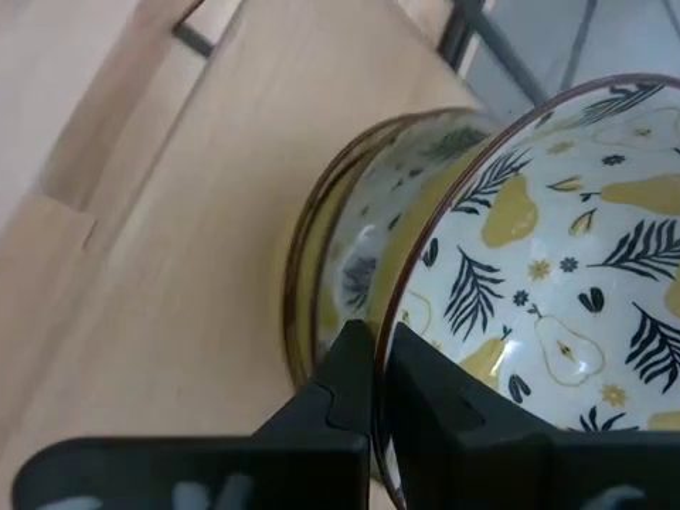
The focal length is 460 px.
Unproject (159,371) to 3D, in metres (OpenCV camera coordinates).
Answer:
(-0.060, 0.039, 0.151)

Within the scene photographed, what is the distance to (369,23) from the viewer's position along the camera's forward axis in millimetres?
207

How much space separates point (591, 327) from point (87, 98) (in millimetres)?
286

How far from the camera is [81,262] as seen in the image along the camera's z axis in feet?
0.878

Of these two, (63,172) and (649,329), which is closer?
(649,329)

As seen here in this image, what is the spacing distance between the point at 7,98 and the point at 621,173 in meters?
0.293

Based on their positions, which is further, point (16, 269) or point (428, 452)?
point (16, 269)

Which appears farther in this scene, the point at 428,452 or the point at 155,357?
the point at 155,357

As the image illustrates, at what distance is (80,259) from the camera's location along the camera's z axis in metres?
0.267

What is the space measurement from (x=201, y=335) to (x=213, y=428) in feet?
0.108

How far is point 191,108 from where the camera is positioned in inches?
6.31

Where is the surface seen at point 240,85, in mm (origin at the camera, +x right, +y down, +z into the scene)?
(-37, -63, 170)

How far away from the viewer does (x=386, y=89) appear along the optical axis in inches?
8.42

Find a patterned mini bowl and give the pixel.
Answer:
(599, 269)

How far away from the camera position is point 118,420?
14.3cm

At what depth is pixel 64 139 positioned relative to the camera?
0.262 metres

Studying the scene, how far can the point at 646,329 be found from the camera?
6.21 inches

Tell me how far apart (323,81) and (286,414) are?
0.524ft
